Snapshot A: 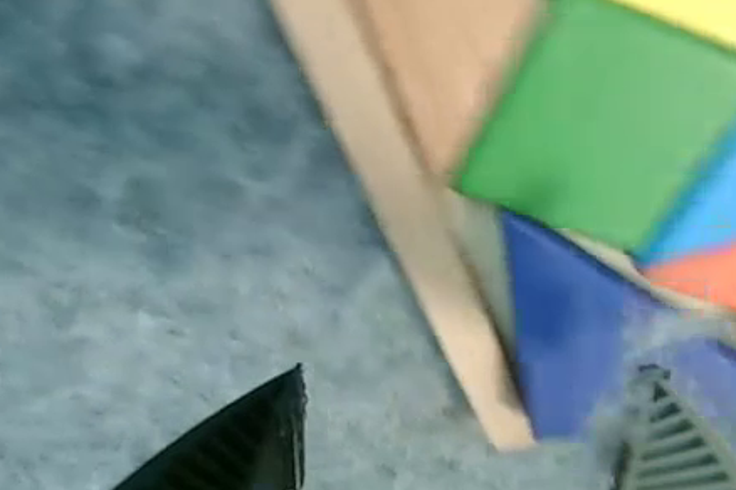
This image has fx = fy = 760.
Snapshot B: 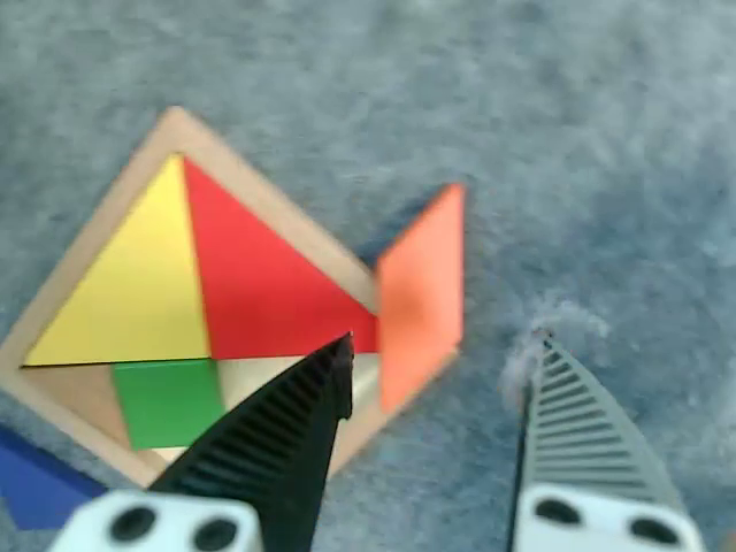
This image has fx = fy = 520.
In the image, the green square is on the left.
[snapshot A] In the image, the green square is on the right.
